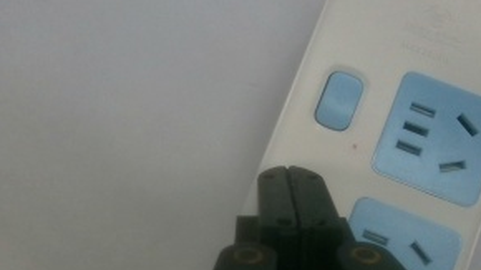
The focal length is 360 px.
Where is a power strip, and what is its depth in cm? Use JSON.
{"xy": [400, 118], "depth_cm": 11.2}
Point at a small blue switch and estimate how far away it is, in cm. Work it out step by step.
Pixel: (337, 106)
Edges: (329, 128), (349, 75)
Size in pixels = √((349 − 329)² + (128 − 75)²) = 57 px
Real size ≈ 1.8 cm
Distance = focal length × real size ÷ size in pixels = 360 × 1.8 ÷ 57 = 11.4 cm
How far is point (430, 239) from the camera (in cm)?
10.9
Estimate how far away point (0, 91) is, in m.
0.146
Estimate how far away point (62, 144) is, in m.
0.144
